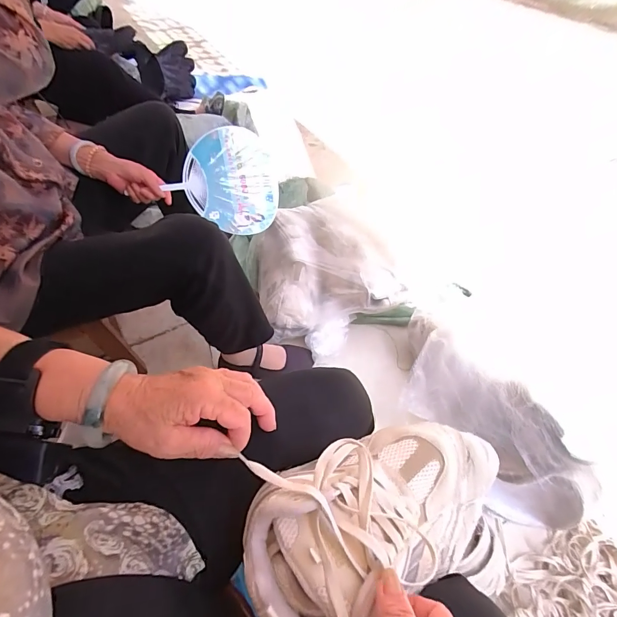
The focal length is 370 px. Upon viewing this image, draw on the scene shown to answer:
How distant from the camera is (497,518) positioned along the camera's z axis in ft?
2.35

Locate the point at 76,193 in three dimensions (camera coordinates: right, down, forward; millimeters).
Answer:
(-447, -221, 712)

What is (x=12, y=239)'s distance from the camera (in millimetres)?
562

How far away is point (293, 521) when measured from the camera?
0.911ft

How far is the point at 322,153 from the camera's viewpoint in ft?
5.22

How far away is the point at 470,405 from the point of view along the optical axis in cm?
66.7

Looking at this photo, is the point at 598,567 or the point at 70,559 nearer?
the point at 70,559

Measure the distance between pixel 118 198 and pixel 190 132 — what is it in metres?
0.89

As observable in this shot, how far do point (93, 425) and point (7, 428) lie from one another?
6.9 cm

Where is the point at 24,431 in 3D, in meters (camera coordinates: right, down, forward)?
(-0.210, 0.091, 0.273)

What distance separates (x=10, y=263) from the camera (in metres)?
0.54

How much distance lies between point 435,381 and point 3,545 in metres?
0.64

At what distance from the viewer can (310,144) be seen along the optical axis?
1.61 meters

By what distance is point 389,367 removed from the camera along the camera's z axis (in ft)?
3.15

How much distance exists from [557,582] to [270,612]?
686 mm

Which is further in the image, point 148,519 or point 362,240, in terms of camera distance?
point 362,240

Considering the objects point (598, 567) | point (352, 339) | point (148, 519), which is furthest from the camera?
point (352, 339)

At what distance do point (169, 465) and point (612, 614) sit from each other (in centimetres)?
75.1

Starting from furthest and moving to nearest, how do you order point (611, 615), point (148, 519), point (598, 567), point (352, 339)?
point (352, 339) → point (598, 567) → point (611, 615) → point (148, 519)

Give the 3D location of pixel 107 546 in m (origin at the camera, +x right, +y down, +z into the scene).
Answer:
(-0.142, 0.169, 0.262)

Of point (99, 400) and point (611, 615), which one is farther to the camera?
point (611, 615)

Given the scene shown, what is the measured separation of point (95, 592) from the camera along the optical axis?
0.23m

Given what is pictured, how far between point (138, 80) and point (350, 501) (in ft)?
5.43
